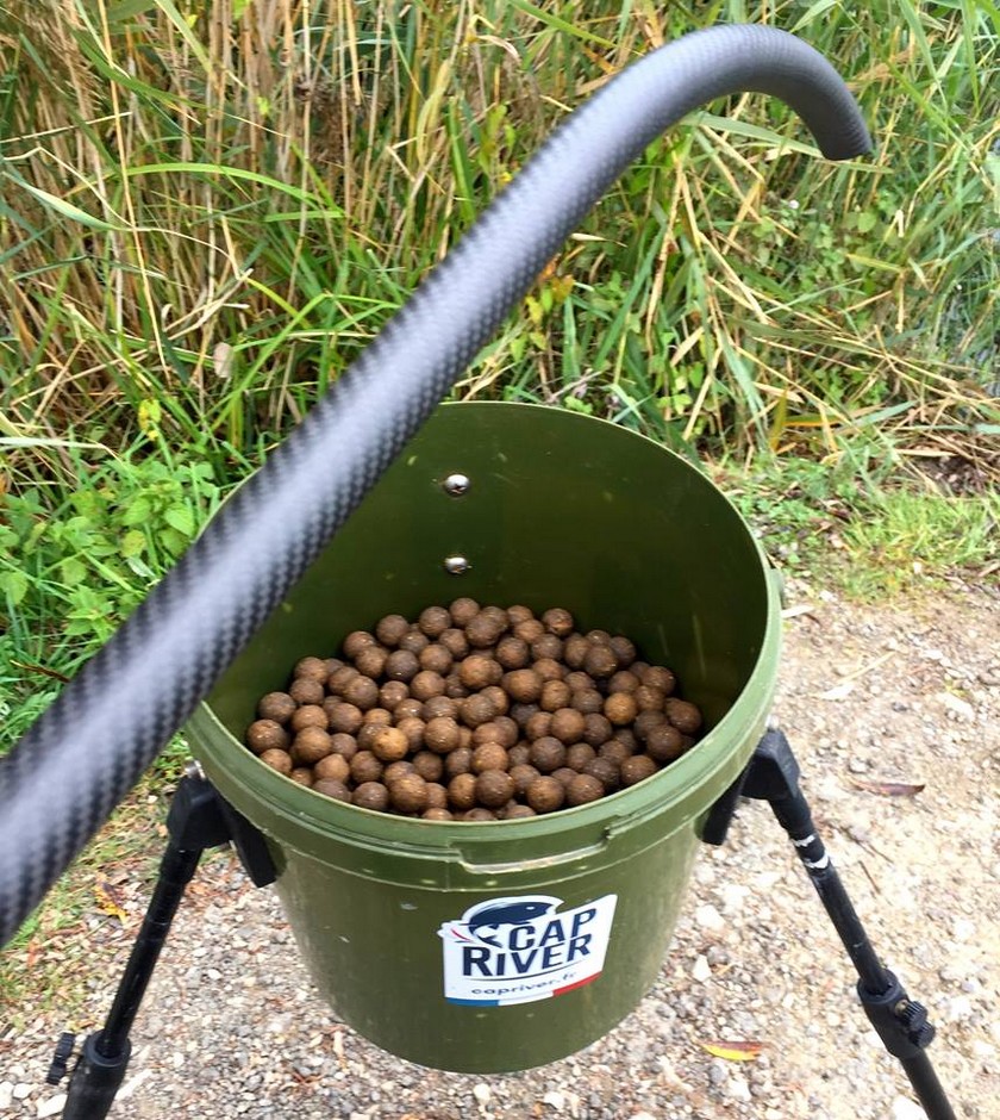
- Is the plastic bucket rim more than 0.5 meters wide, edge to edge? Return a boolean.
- False
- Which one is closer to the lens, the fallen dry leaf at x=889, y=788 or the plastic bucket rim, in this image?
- The plastic bucket rim
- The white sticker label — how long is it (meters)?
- 0.091 meters
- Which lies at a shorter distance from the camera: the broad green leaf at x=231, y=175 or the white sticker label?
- The white sticker label
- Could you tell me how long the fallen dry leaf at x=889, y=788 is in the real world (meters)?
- 0.062 meters
